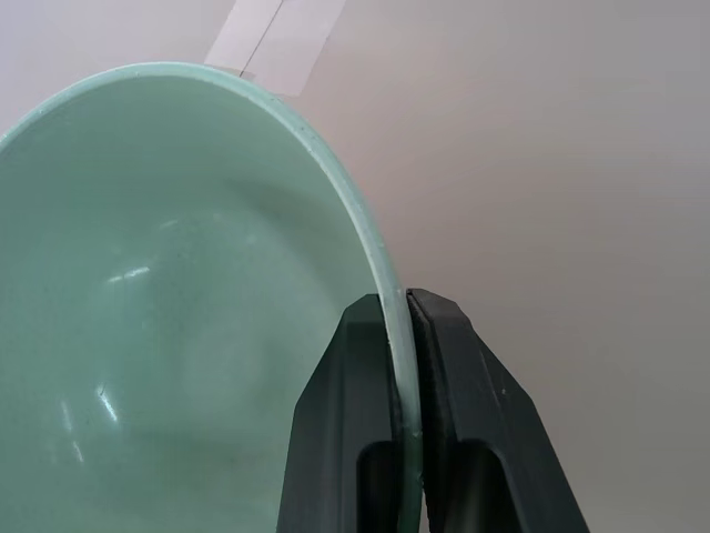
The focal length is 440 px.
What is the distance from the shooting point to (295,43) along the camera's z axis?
0.182m

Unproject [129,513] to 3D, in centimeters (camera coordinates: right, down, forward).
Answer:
(-6.9, 7.5, 13.1)

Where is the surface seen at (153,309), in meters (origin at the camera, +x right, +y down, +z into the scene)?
(-0.065, 0.013, 0.140)

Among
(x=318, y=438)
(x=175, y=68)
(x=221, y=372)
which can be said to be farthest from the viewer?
(x=221, y=372)

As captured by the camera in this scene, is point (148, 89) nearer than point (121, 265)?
Yes

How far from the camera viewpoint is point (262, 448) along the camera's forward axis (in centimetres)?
12.7

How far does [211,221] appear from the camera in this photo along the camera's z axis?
0.132 metres

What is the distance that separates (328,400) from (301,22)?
0.174m

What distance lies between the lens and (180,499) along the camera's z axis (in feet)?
0.428

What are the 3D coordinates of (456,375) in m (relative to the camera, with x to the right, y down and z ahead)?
(0.015, 0.016, 0.064)

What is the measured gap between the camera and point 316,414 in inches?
2.45

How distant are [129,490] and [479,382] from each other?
0.124 meters

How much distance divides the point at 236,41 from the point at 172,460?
0.577 ft

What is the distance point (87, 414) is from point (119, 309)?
3.6 cm

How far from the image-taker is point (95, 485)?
0.441 feet

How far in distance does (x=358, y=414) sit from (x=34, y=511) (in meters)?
0.129

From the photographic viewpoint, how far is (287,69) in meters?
0.180

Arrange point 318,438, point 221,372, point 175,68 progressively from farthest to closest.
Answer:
point 221,372 → point 175,68 → point 318,438

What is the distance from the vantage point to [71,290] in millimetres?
140

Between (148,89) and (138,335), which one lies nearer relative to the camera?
(148,89)

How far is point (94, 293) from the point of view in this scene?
0.142 m

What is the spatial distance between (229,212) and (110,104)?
0.141ft

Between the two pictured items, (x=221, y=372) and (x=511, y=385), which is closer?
(x=511, y=385)
